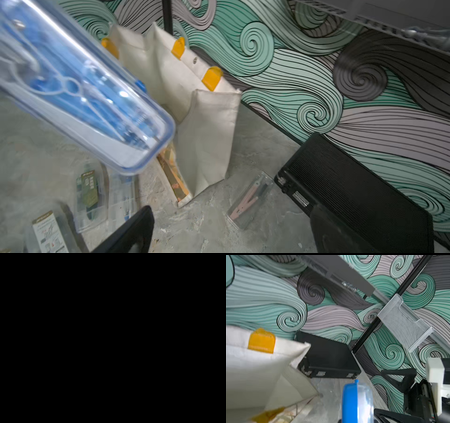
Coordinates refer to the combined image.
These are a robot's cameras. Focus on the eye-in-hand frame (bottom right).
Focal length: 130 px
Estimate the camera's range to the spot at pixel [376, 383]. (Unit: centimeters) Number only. 79.8
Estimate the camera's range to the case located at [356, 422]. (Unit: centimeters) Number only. 6.5
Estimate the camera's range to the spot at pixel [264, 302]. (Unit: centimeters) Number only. 52.7
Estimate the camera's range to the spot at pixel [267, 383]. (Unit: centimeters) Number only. 30.8
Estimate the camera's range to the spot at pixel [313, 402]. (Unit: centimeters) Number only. 22.1
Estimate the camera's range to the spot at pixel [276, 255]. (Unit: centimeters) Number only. 45.5
